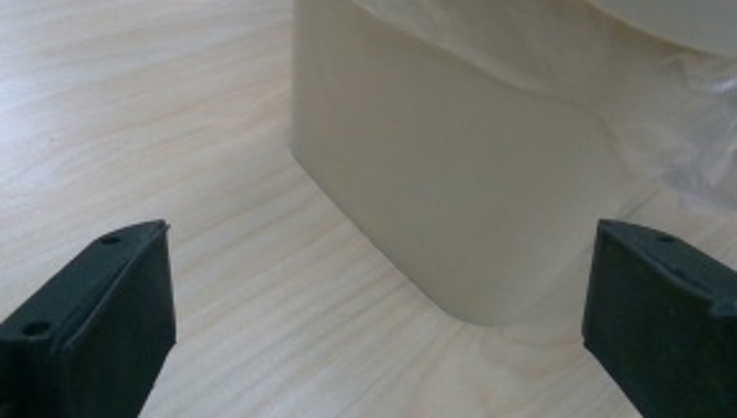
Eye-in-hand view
> depth of pixel column 462, row 205
18.8 centimeters.
> Depth to pixel column 195, row 411, please.
18.2 centimeters.
> What depth would a depth sensor at the camera report for pixel column 531, row 184?
16.3 centimeters.
> is pixel column 457, row 403 behind pixel column 707, row 335 depth-wise
Yep.
> Distance of pixel column 641, row 263 from camera < 10 centimeters?
Yep.
> What distance is pixel column 557, row 47 from the camera at?
13.2 centimeters.
> need distance pixel column 531, row 184 to pixel column 462, row 205
3.0 centimeters.
